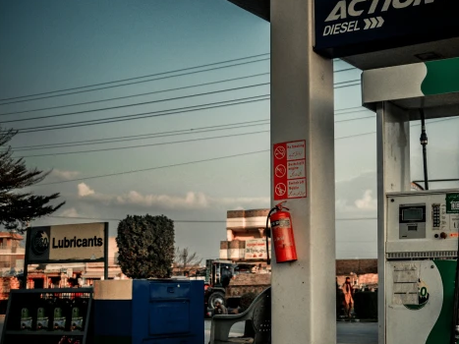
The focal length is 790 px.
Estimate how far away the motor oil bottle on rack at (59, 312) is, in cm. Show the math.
Edges: (60, 294), (57, 330)
Real size ≈ 40.7 cm
Size in pixels = sqrt((60 - 57)^2 + (330 - 294)^2) = 36 px
Depth = focal length * real size / size in pixels = 790 * 40.7 / 36 = 893.1 cm
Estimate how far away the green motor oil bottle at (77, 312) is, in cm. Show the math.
Edges: (80, 297), (75, 331)
Real size ≈ 37.3 cm
Size in pixels = sqrt((80 - 75)^2 + (331 - 297)^2) = 34 px
Depth = focal length * real size / size in pixels = 790 * 37.3 / 34 = 866.7 cm
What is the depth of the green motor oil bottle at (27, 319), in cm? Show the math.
Edges: (26, 307), (26, 329)
Real size ≈ 26.1 cm
Size in pixels = 329 - 307 = 22 px
Depth = focal length * real size / size in pixels = 790 * 26.1 / 22 = 937.2 cm
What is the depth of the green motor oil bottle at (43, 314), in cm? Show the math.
Edges: (42, 299), (42, 330)
Real size ≈ 34.9 cm
Size in pixels = 330 - 299 = 31 px
Depth = focal length * real size / size in pixels = 790 * 34.9 / 31 = 889.4 cm
